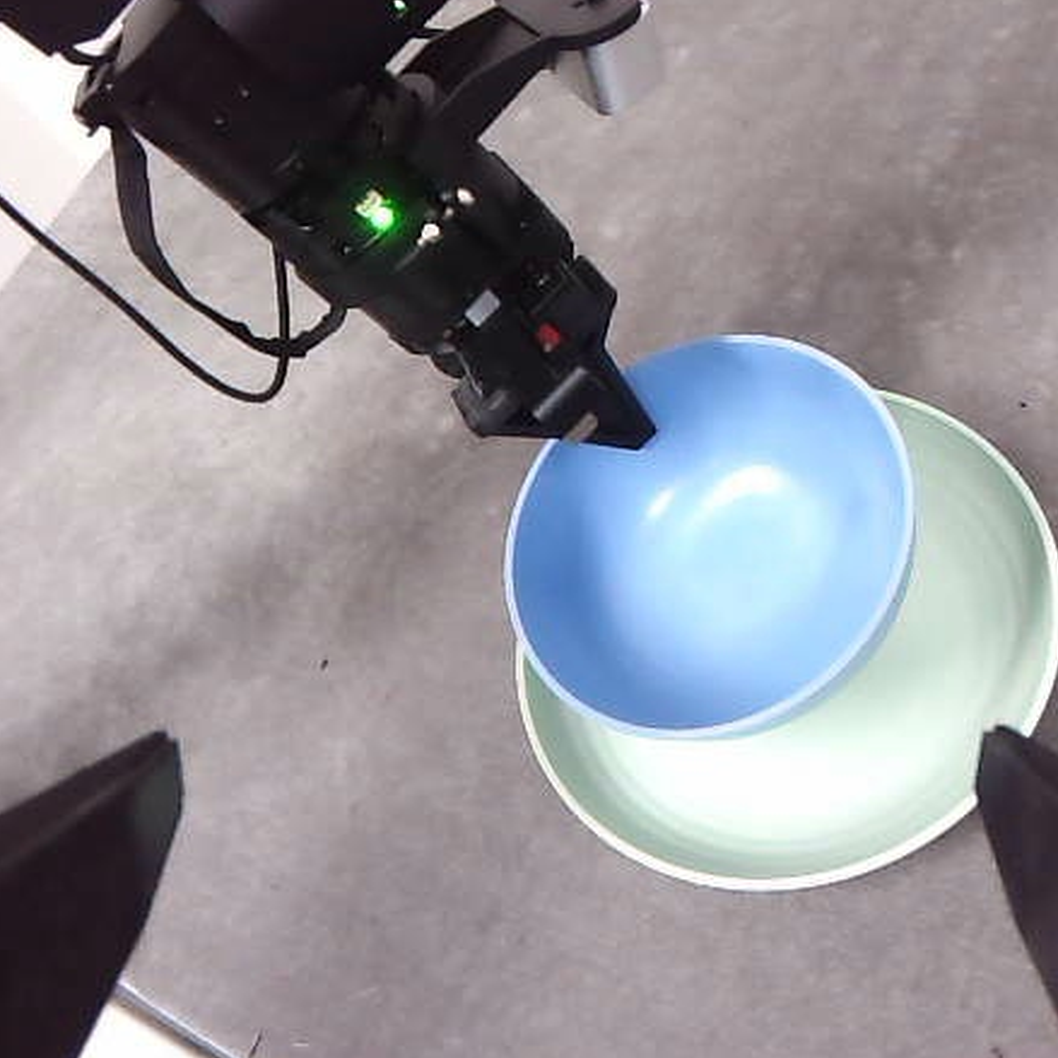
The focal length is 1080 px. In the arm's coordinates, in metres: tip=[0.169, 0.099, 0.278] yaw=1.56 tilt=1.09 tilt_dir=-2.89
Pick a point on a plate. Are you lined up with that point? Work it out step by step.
Plate: at (945, 726)
Spot straight below the gripper: below the picture
Error right in the picture ~ 0.014 m
Error up in the picture ~ 0.114 m
Picture right, in the arm's axes = (cos(yaw), sin(yaw)) = (cos(1.56), sin(1.56)) = (0.011, 1.000)
Picture up, in the arm's axes = (-sin(yaw), cos(yaw)) = (-1.000, 0.011)
Move = error right * picture right + error up * picture up = 0.014 * (0.011, 1.000) + 0.114 * (-1.000, 0.011) = (-0.114, 0.015) m
Goal = tip + move = (0.169, 0.099) + (-0.114, 0.015) = (0.055, 0.114) m
Length of the move = sqrt((-0.114)**2 + 0.015**2) = 0.115 m
Lined up (within 0.02 m)? 0.115 >= 0.02, so no
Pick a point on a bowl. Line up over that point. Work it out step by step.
Bowl: at (716, 533)
Spot straight below the gripper: below the picture
Error right in the picture ~ -0.046 m
Error up in the picture ~ 0.185 m
Picture right, in the arm's axes = (cos(yaw), sin(yaw)) = (cos(1.56), sin(1.56)) = (0.011, 1.000)
Picture up, in the arm's axes = (-sin(yaw), cos(yaw)) = (-1.000, 0.011)
Move = error right * picture right + error up * picture up = -0.046 * (0.011, 1.000) + 0.185 * (-1.000, 0.011) = (-0.186, -0.044) m
Goal = tip + move = (0.169, 0.099) + (-0.186, -0.044) = (-0.017, 0.055) m
Length of the move = sqrt((-0.186)**2 + (-0.044)**2) = 0.191 m
Lined up already (within 0.02 m)? 0.191 >= 0.02, so no
